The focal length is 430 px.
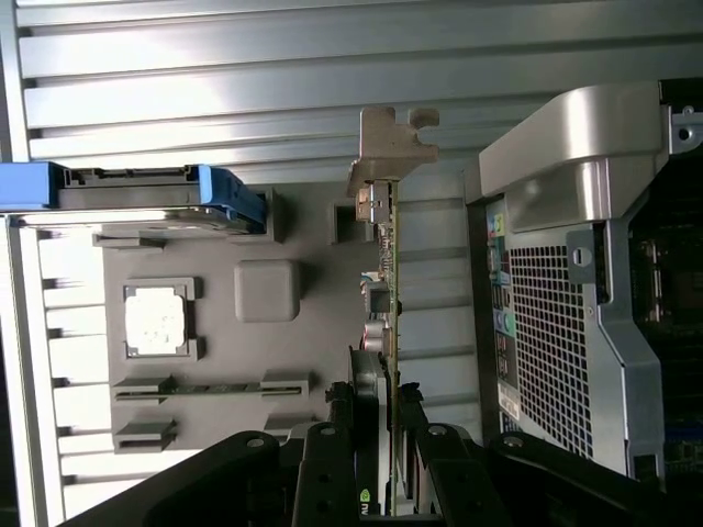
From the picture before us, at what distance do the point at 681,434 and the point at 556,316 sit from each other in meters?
0.204

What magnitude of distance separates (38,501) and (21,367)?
111 millimetres

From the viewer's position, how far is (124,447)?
31.8 cm

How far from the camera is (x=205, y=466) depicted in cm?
9.0

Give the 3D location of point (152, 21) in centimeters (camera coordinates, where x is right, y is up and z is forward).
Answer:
(-15.8, 19.8, 34.2)

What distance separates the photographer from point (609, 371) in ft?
0.621

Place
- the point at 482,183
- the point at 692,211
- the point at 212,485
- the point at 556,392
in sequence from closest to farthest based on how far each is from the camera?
the point at 212,485
the point at 556,392
the point at 482,183
the point at 692,211

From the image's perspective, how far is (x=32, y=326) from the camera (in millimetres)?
345

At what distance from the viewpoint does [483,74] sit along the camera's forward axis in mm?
346

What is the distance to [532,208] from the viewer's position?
253mm

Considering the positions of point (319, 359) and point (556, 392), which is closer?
point (556, 392)

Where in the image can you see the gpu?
(387, 275)

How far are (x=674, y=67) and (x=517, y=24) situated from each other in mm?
132

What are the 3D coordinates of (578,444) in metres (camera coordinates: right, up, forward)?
(0.118, -0.091, 0.222)

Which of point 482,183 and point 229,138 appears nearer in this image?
point 482,183

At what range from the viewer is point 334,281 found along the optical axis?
0.342 meters

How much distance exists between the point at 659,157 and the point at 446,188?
6.90 inches

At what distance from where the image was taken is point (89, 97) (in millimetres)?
343
